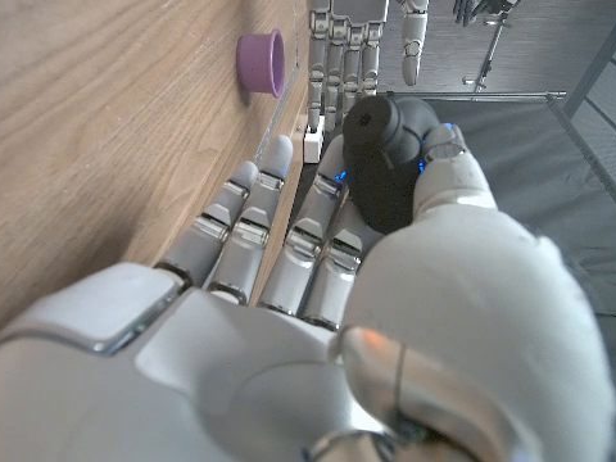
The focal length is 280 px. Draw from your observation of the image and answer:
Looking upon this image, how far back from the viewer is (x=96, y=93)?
0.14 m

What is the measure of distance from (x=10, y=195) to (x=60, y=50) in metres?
0.06

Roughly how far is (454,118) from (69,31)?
43.02 inches

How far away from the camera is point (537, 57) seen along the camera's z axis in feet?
5.54

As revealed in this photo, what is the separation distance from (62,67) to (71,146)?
1.24 inches

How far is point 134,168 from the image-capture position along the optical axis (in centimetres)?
17.4

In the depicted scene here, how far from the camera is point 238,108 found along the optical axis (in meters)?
0.33

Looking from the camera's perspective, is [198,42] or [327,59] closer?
[198,42]

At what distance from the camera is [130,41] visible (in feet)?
0.54

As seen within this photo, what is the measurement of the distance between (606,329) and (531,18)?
1.73m

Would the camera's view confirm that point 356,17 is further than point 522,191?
No

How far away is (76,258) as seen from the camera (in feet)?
0.46

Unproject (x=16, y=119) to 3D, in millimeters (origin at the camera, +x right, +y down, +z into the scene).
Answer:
(-115, -40, 109)

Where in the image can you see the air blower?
[386, 159]

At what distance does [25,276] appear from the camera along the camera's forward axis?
11.6 centimetres

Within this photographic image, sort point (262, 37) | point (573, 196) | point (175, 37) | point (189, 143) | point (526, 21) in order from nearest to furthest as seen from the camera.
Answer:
point (175, 37) → point (189, 143) → point (262, 37) → point (573, 196) → point (526, 21)

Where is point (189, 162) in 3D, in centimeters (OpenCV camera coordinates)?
(-9.9, -5.2, 23.6)

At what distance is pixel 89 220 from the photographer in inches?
5.72
